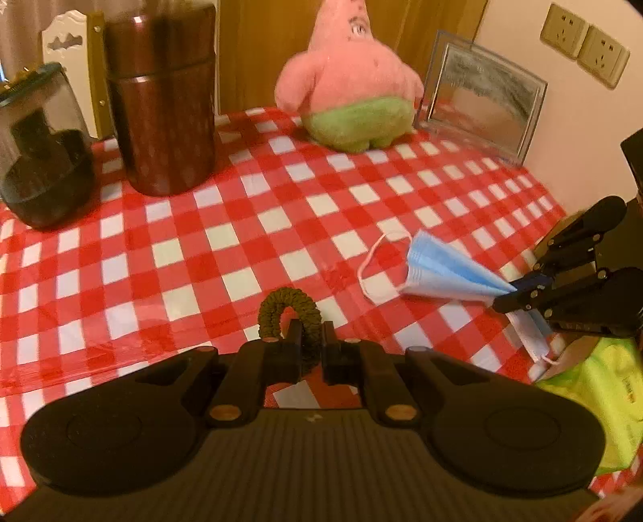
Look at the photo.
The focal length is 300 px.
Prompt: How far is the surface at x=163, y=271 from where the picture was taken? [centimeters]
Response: approx. 24.0 cm

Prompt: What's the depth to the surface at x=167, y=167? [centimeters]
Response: approx. 26.7 cm

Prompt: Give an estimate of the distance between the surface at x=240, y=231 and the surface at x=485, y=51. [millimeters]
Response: approx. 455 mm

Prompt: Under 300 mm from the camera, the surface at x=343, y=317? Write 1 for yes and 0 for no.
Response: 1

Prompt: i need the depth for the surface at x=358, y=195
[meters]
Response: approx. 0.325 m

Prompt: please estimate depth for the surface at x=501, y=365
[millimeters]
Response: approx. 224 mm

